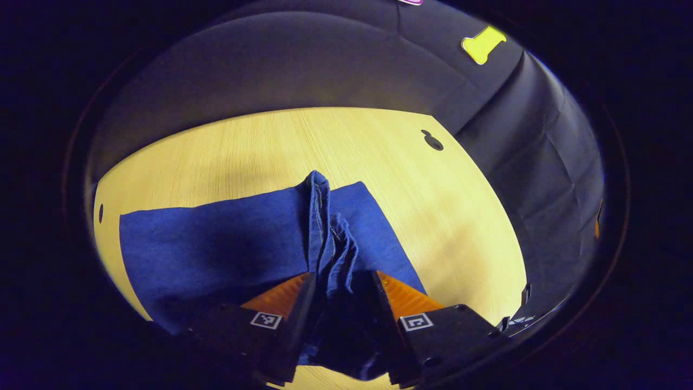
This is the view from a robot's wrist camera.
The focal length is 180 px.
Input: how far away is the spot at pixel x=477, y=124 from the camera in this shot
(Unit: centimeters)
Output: It's about 49.4 cm away.
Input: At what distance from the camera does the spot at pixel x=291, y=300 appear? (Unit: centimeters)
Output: Roughly 8.7 cm.
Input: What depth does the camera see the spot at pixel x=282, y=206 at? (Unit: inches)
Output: Maybe 6.7 in.
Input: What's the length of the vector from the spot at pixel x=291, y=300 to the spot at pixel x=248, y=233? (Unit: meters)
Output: ~0.088 m
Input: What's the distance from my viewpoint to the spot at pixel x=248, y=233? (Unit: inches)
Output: I'd estimate 5.6 in.
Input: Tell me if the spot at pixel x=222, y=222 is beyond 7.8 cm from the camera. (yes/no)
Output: yes
